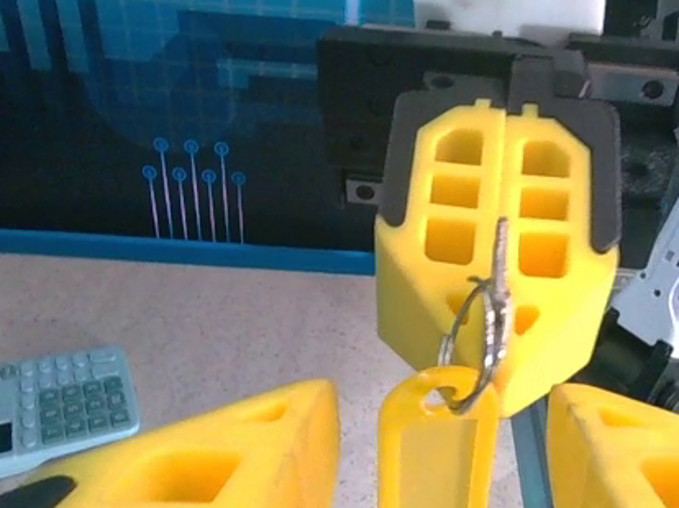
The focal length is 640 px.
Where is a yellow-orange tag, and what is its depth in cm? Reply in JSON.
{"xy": [435, 449], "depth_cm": 11.0}
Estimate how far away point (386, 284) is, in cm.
13.5
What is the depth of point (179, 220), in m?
0.823
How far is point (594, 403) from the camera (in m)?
0.081
